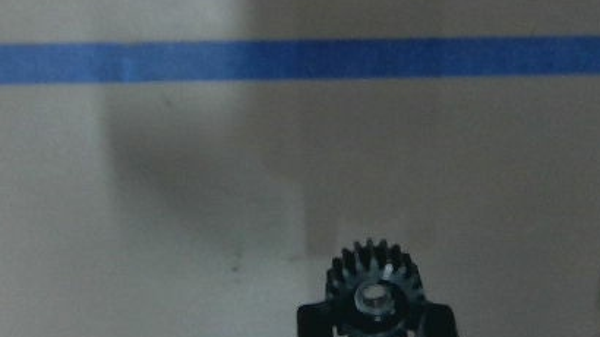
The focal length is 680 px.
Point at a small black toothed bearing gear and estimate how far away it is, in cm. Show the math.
Location: (376, 299)
Opposite edges: (327, 293), (423, 293)
Span in pixels = 423 - 327 = 96 px
Physical span ~ 2.2 cm
Distance from the camera = focal length * physical span / span in pixels = 680 * 2.2 / 96 = 15.6 cm
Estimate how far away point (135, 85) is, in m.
0.155
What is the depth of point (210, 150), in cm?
16.0
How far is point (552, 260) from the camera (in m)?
0.174
